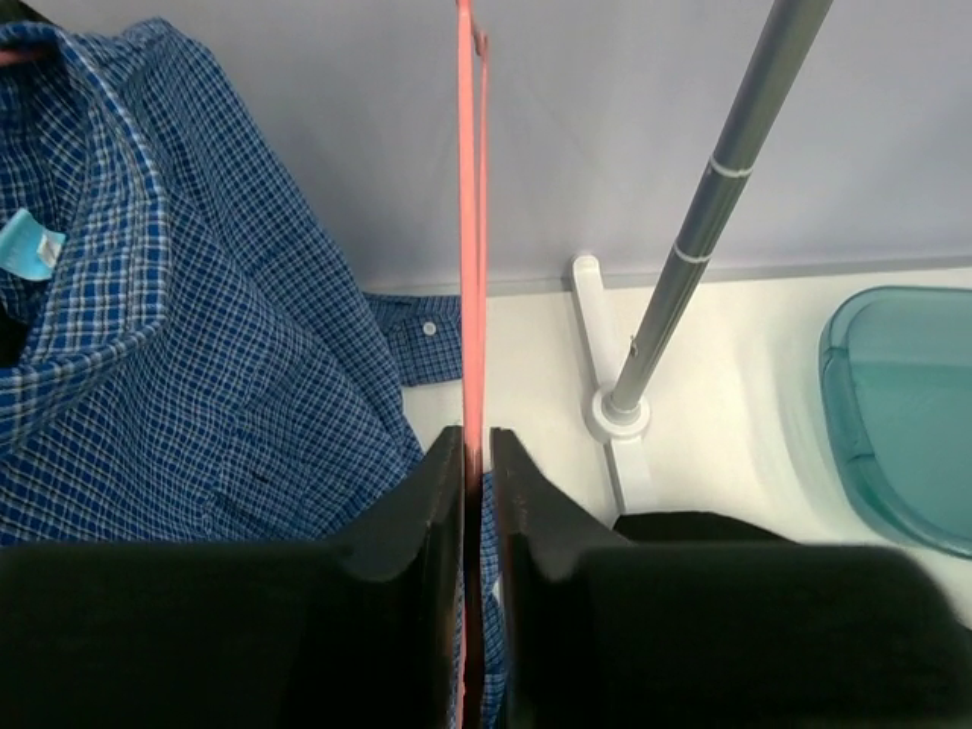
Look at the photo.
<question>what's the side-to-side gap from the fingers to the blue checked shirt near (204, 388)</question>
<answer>15cm to the left.</answer>
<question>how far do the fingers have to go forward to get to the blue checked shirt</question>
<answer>11cm.</answer>
